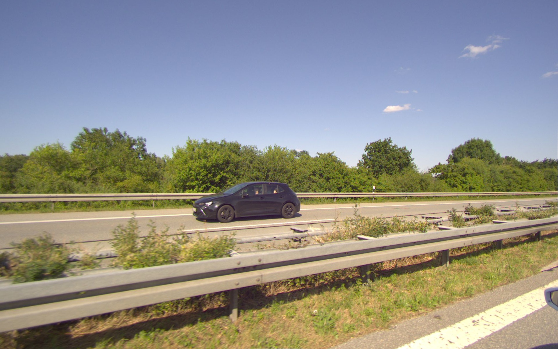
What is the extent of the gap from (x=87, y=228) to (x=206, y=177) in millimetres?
10651

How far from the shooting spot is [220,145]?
2148cm

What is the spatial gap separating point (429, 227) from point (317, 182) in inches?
769

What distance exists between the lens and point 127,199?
1636 cm

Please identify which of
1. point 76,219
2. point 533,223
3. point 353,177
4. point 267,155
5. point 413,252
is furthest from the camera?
point 353,177

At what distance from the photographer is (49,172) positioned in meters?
16.5

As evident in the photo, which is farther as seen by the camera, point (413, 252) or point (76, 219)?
point (76, 219)

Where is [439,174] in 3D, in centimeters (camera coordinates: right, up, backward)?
(2173, 27, -3931)

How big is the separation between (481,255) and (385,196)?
17.9 meters

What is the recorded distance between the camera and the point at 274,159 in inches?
863

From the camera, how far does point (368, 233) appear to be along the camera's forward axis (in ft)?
13.9

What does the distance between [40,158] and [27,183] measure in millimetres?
2662

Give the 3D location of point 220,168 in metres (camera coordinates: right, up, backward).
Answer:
(-4.29, 0.56, -20.18)

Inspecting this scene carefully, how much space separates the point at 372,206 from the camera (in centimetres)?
1611

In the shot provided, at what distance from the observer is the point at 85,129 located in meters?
27.0

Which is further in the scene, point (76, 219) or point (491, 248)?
point (76, 219)

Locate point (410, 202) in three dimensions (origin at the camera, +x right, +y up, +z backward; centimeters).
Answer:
(872, -171, -1932)

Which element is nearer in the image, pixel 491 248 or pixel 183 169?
pixel 491 248

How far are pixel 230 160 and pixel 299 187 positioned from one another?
9258 millimetres

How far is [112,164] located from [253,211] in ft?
44.0

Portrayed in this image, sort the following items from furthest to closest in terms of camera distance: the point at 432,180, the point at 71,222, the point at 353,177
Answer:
the point at 432,180 > the point at 353,177 > the point at 71,222

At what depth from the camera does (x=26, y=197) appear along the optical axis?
38.8 feet

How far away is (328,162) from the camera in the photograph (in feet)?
83.8
